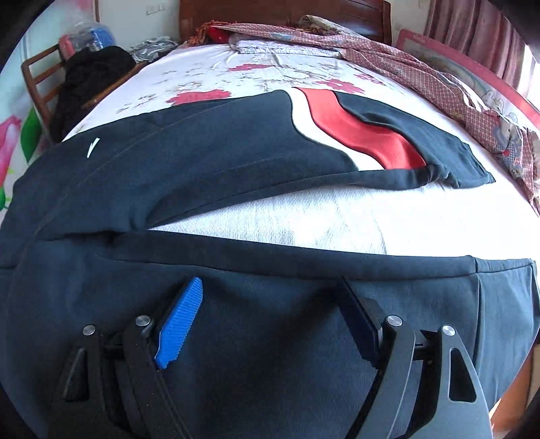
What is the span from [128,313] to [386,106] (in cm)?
42.8

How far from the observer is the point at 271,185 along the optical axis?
152 mm

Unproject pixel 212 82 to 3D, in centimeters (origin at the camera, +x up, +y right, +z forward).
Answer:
(27.9, -11.2, 32.2)

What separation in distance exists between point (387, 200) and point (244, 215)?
0.412ft

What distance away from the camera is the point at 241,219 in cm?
14.5

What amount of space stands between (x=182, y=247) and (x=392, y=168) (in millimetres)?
189

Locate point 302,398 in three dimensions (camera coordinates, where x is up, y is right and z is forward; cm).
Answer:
(-9.3, 1.7, 8.3)

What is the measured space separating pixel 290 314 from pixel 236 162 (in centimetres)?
12.2

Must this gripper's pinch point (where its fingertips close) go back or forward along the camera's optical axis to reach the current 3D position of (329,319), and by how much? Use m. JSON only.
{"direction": "back", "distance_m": 0.020}

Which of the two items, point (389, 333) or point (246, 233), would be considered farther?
point (246, 233)

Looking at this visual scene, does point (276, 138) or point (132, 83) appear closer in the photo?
point (276, 138)

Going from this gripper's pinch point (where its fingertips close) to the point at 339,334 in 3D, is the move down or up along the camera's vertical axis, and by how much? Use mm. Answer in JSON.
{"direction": "down", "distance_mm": 26}

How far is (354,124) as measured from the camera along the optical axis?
219mm

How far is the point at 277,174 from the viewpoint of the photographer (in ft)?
0.512

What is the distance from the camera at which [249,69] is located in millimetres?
393

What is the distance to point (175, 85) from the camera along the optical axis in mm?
324

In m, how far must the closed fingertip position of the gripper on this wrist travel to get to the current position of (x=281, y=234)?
0.034

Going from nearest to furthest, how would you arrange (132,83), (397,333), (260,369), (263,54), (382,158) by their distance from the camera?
(397,333), (260,369), (382,158), (132,83), (263,54)

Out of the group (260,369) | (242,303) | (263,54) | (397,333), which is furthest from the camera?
(263,54)

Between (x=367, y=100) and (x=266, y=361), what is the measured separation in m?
0.376

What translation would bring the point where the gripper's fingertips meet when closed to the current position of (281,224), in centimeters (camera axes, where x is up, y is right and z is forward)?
(3.8, 0.7, 1.5)

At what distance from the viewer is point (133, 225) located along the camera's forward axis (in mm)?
127

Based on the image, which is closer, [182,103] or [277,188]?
[277,188]

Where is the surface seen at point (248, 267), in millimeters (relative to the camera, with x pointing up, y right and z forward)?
(-25, -13, 126)

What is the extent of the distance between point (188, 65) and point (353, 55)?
0.647m

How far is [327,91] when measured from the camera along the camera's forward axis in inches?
9.50

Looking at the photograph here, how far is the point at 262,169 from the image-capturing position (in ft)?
0.517
